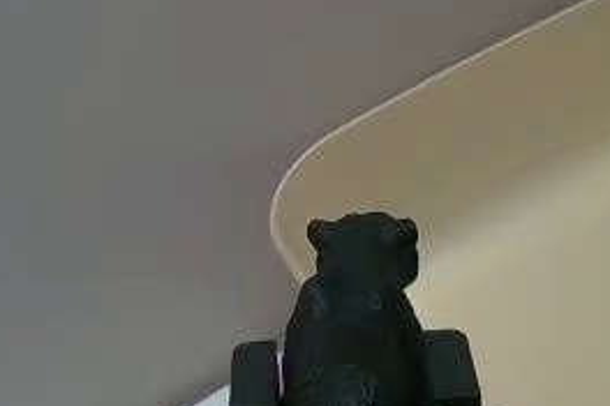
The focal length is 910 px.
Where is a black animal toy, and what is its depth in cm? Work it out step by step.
Location: (356, 303)
Endpoints: (285, 391), (423, 383)
Apparent span = √((423 - 285)² + (391 - 383)²) = 138 px
True span ≈ 2.5 cm
Depth = focal length · true span / apparent span = 910 · 2.5 / 138 = 16.5 cm
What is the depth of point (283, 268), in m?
0.363
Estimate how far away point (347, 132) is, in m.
0.325
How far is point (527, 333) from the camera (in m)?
0.346
